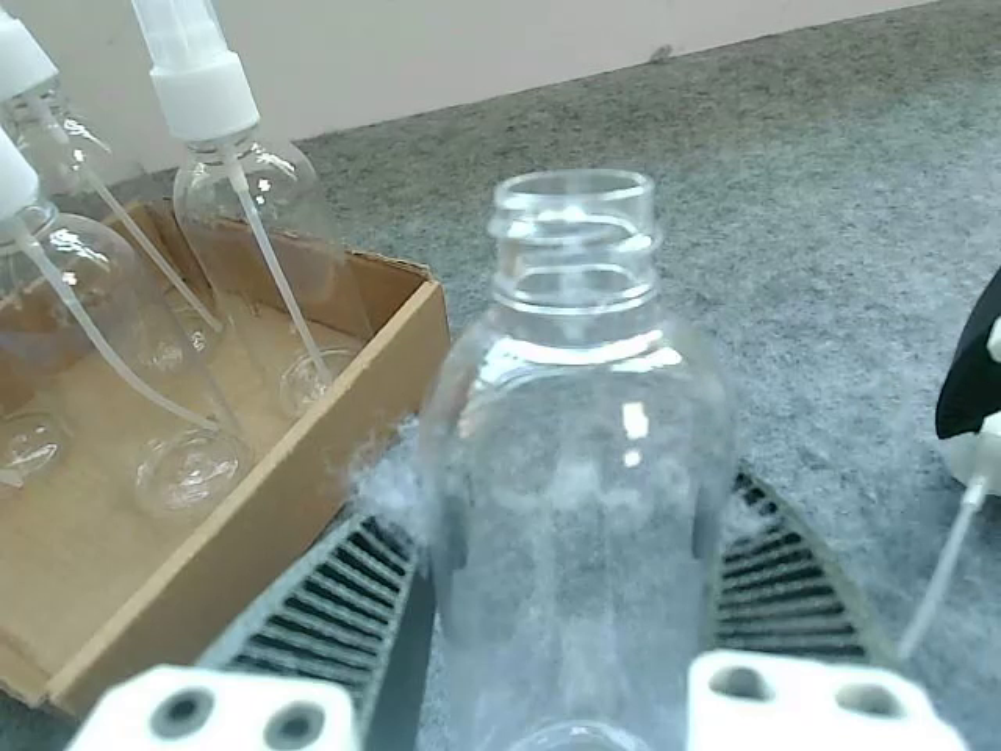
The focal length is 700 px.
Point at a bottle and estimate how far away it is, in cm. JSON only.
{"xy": [252, 210], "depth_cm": 19.6}
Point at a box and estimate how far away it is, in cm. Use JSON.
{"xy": [116, 590], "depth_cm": 21.0}
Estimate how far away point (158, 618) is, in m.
0.164
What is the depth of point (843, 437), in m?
0.221
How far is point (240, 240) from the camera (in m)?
0.200
